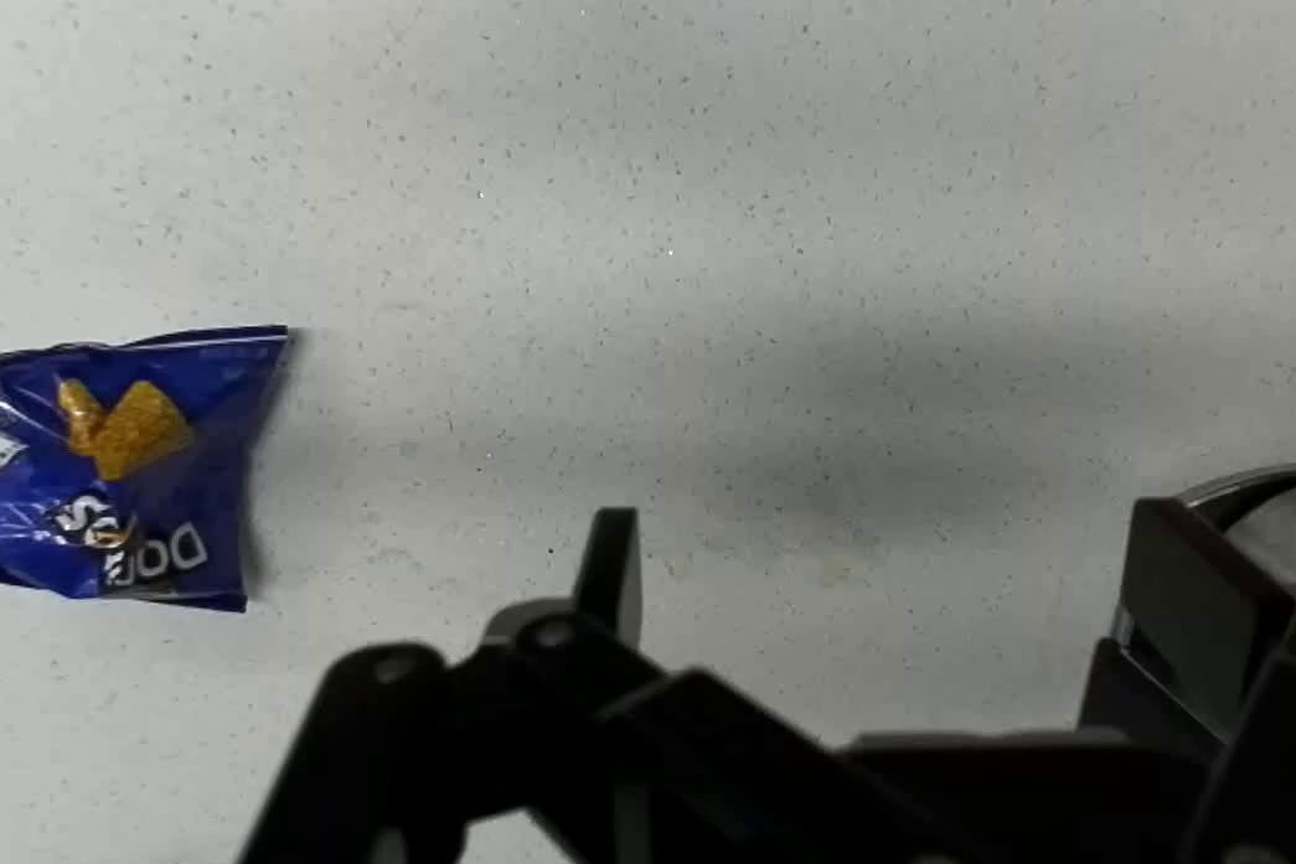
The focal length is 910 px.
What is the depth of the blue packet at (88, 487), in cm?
38.7
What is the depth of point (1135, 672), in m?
0.515
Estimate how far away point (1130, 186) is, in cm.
44.4
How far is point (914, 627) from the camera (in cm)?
52.5
